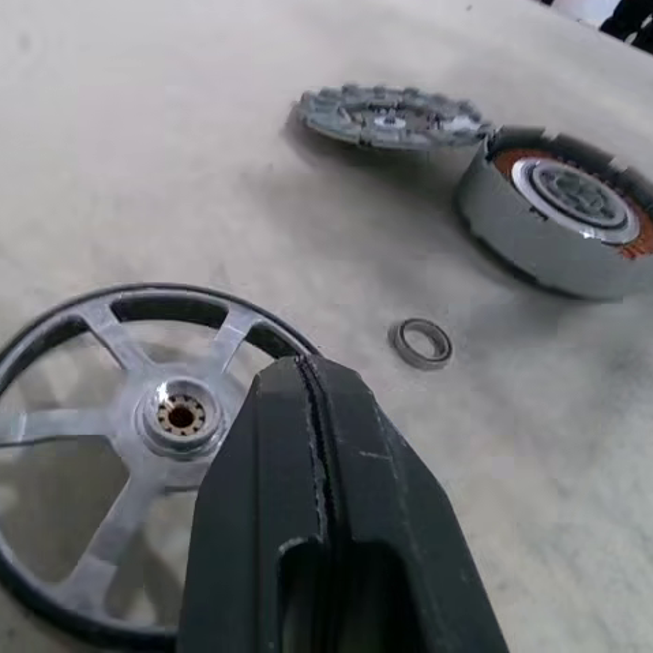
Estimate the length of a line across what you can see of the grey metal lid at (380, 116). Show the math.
True size ~ 8.8 cm
Edges: (298, 113), (488, 122)
Size in the image = sqrt((488 - 298)**2 + (122 - 113)**2) = 190 px
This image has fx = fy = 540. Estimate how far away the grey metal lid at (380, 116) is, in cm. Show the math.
Distance from the camera = focal length * true size / size in the image = 540 * 8.8 / 190 = 25.0 cm
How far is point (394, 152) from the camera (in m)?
0.267
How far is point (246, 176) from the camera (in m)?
0.223
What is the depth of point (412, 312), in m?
0.190
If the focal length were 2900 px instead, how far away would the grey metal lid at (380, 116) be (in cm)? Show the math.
Distance from the camera = focal length * true size / size in the image = 2900 * 8.8 / 190 = 134.3 cm
